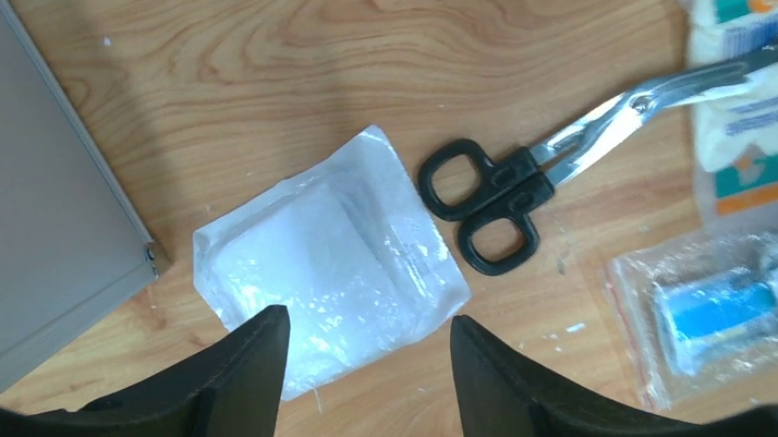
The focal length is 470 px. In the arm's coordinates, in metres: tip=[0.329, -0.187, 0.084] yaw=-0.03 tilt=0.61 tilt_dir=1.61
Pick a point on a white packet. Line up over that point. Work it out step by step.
White packet: at (331, 250)
Spot straight below the gripper: (376, 268)
Gap right in the image ≈ -0.019 m
Gap up in the image ≈ 0.008 m
Image right, in the arm's axes = (cos(yaw), sin(yaw)) = (cos(-0.03), sin(-0.03)) = (1.000, -0.030)
Image up, in the arm's axes = (-sin(yaw), cos(yaw)) = (0.030, 1.000)
Move = gap right × image right + gap up × image up = -0.019 × (1.000, -0.030) + 0.008 × (0.030, 1.000) = (-0.019, 0.009) m
Goal = tip + move = (0.329, -0.187) + (-0.019, 0.009) = (0.310, -0.178) m
Length of the move = √((-0.019)² + 0.009²) = 0.021 m
Already lined up (within 0.02 m)? 0.021 ≥ 0.02, so no
